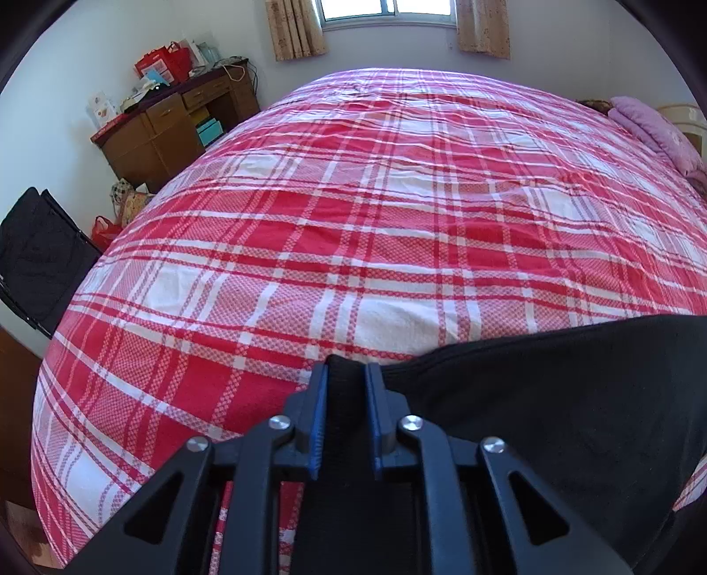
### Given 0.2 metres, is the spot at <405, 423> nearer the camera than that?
yes

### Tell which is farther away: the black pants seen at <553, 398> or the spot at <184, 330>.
the spot at <184, 330>

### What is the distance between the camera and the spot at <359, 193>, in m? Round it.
0.23 metres

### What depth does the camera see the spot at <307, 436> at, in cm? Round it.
7 centimetres

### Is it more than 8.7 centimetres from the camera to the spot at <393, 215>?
yes

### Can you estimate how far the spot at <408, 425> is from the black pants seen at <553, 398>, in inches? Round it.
4 inches

